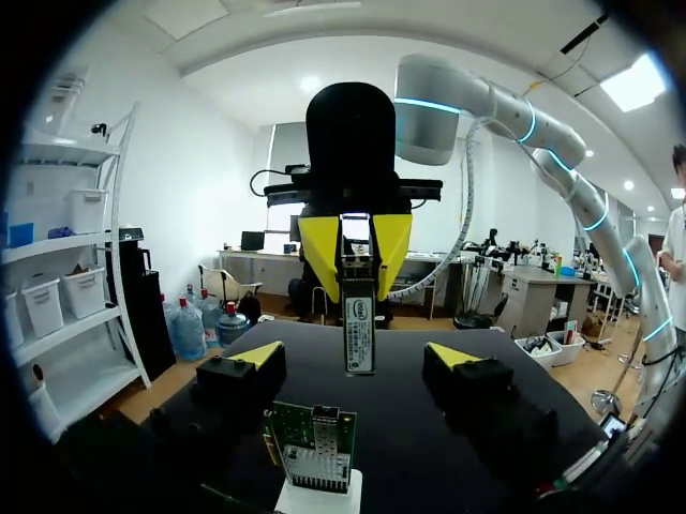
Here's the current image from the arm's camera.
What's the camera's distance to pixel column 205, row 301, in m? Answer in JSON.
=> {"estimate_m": 1.597}
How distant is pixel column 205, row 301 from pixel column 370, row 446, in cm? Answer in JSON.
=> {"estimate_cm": 188.9}
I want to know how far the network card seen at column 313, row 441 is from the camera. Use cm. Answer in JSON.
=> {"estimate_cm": 11.9}
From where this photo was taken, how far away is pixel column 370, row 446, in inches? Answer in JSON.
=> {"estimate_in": 8.3}
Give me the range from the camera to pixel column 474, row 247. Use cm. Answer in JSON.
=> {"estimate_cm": 208.6}
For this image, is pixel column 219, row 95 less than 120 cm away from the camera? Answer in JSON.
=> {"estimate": false}
